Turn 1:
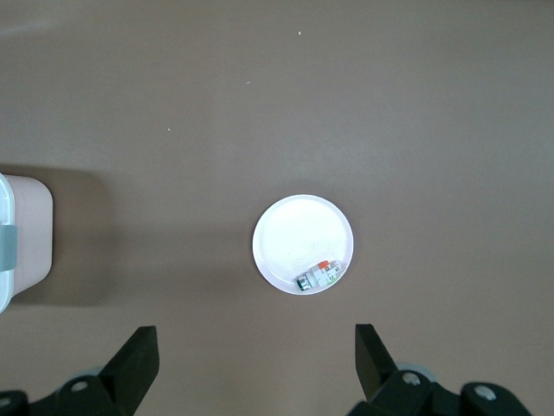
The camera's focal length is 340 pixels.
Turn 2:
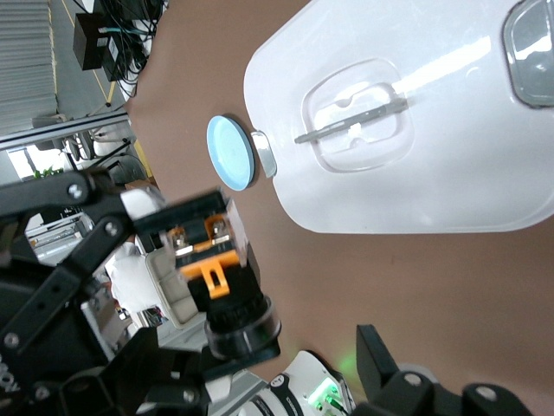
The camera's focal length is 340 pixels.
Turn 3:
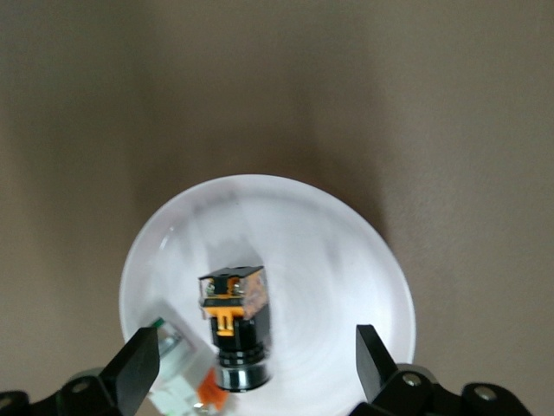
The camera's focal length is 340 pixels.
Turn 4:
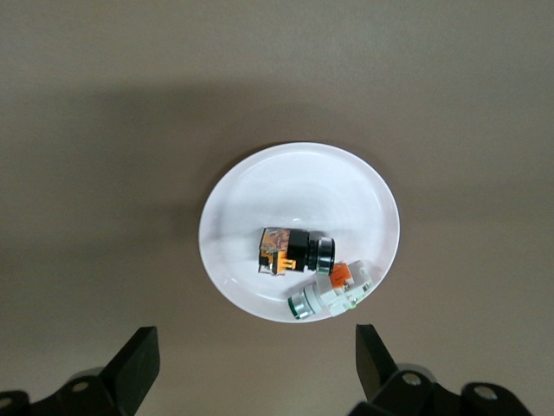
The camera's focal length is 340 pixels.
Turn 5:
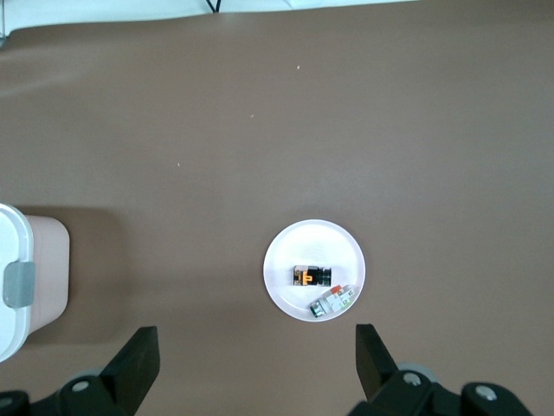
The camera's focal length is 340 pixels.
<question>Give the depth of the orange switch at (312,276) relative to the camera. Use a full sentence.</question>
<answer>The orange switch at (312,276) has a depth from the camera of 591 mm.</answer>
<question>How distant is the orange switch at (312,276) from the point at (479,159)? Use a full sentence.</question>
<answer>Measured in 3D, the distance from the point at (479,159) to the orange switch at (312,276) is 385 mm.</answer>
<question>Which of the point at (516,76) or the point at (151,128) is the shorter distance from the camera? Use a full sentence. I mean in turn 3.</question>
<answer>When the point at (516,76) and the point at (151,128) are compared by distance to the camera, the closer is the point at (516,76).</answer>
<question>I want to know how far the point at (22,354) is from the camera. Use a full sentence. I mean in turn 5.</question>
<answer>The camera depth at the point at (22,354) is 635 mm.</answer>
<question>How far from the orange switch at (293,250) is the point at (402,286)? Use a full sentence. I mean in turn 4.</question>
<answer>The point at (402,286) and the orange switch at (293,250) are 142 mm apart.</answer>
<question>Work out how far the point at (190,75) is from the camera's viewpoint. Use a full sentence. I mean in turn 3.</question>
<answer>The estimated depth of the point at (190,75) from the camera is 209 mm.</answer>
